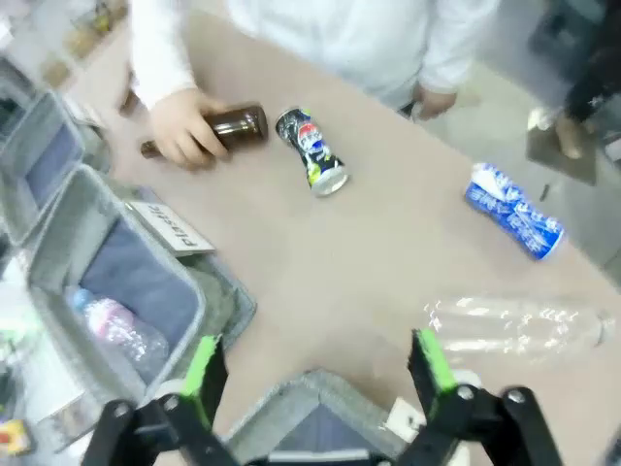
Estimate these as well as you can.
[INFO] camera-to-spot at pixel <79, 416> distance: 20 in
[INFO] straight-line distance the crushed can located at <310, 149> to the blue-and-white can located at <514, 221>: 10 in
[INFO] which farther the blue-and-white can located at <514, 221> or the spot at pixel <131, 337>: the spot at pixel <131, 337>
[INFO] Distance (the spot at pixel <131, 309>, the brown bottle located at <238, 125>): 12 in
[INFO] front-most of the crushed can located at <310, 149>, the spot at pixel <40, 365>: the crushed can located at <310, 149>
